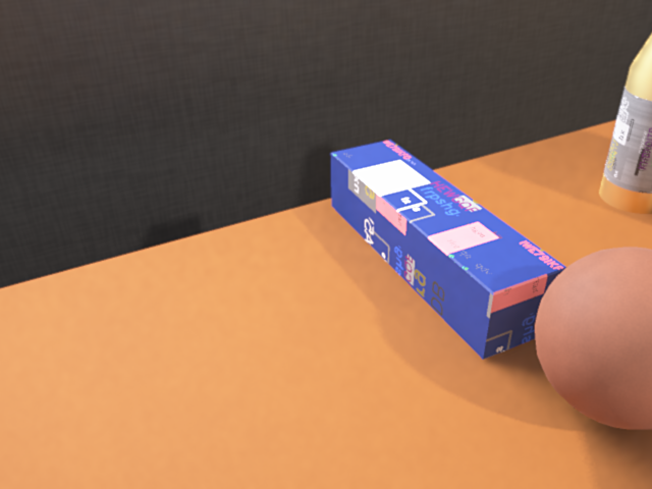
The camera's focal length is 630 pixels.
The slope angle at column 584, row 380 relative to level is 90°.
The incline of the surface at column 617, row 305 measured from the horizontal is 37°.
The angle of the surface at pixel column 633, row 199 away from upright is 0°.
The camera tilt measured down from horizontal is 33°.
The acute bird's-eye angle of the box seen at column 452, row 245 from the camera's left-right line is 64°.
